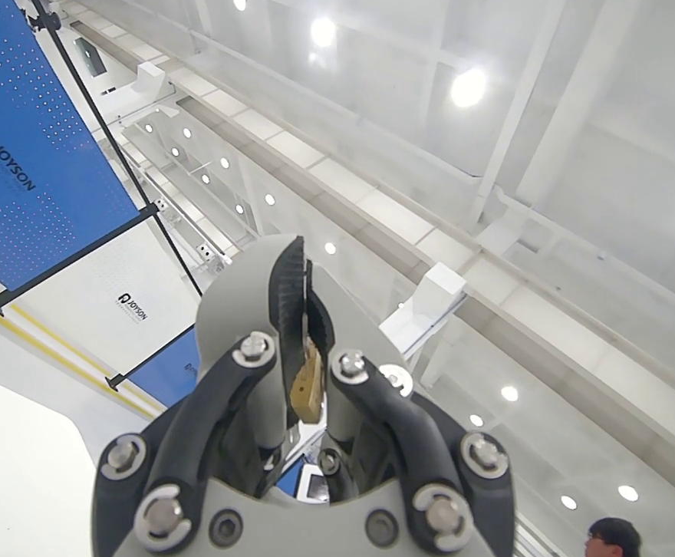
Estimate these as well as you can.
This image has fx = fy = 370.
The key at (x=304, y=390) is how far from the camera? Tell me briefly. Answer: Depth: 0.13 m.
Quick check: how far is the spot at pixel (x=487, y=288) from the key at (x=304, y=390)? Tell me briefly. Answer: ~4.92 m
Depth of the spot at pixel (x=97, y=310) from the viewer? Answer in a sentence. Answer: I'd say 2.04 m.
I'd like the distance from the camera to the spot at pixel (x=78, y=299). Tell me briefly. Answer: Depth: 1.95 m.
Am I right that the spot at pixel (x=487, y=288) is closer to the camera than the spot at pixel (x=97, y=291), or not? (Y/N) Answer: N
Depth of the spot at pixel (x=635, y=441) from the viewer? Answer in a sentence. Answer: It's roughly 4.14 m from the lens.
